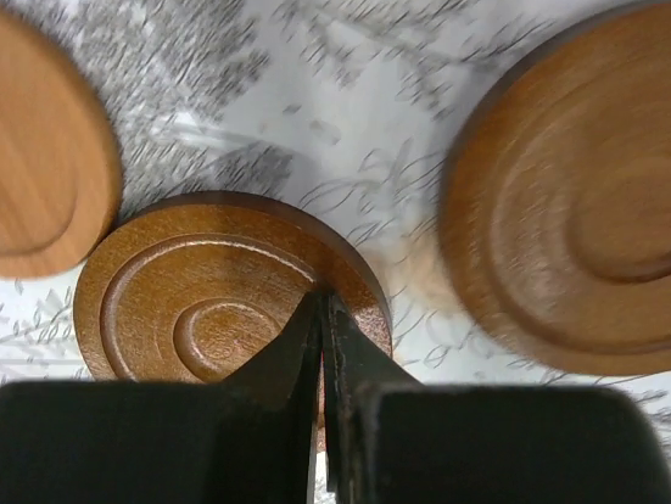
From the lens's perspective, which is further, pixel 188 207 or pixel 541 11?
pixel 188 207

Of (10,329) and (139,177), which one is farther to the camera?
(10,329)

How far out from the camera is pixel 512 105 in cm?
11.7

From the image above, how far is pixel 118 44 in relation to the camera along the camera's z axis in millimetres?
126

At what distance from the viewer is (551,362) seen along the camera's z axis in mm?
153

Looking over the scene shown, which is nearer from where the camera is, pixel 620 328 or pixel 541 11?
pixel 541 11

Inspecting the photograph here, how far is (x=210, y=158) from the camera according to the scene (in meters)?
0.140

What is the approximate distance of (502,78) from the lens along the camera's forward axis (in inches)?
4.82

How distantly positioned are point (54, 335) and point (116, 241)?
0.066 meters

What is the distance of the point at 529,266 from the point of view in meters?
0.137

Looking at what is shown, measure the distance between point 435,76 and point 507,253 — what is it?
5.3 centimetres

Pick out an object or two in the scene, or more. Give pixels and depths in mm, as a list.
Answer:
- ringed coaster (213, 298): 153 mm

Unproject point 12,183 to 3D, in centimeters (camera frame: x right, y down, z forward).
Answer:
(-9.9, -2.1, 14.3)

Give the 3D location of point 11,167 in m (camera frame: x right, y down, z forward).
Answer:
(-0.098, -0.026, 0.140)

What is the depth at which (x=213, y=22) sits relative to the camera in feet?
0.399

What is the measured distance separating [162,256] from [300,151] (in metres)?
0.053

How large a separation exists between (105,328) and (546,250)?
14.3 cm

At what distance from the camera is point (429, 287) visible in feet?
0.511
